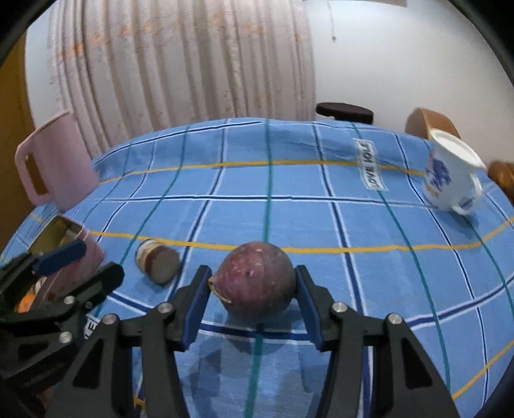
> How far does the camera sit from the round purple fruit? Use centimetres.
9.3
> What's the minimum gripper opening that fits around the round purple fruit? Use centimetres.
4.4
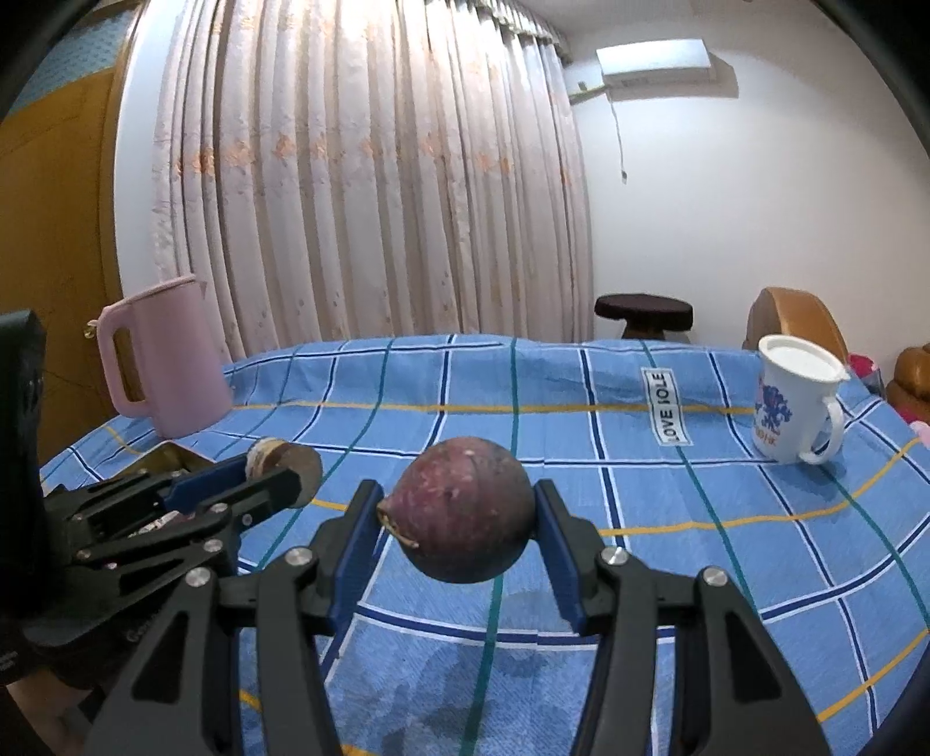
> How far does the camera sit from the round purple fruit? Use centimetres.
9.3
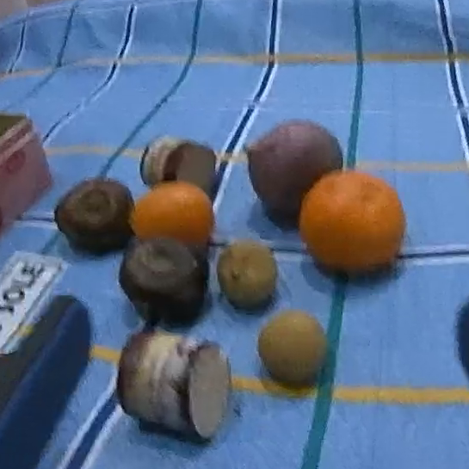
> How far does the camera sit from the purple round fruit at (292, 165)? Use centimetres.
24.8
